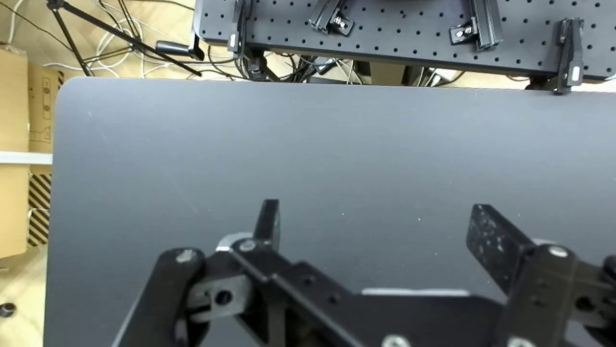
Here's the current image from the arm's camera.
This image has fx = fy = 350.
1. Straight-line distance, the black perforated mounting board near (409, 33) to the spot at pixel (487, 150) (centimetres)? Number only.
23.1
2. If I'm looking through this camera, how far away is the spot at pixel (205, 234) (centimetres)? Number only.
63.0
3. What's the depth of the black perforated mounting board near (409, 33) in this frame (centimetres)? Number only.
59.1
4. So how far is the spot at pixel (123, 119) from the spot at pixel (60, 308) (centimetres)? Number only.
39.2
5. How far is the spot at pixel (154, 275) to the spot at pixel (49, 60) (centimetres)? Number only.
250.7
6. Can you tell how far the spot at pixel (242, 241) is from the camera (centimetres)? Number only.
11.6
